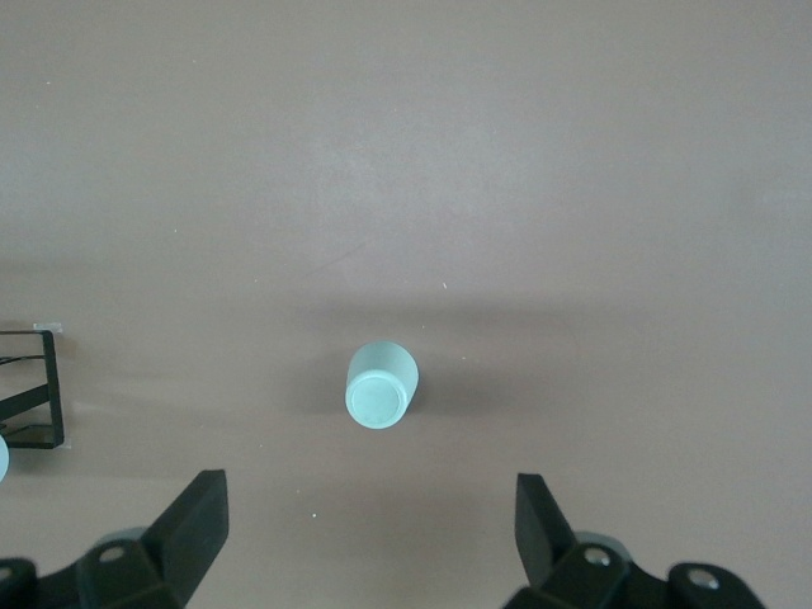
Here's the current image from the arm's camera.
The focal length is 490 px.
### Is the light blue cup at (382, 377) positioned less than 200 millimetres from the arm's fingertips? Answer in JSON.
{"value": false}

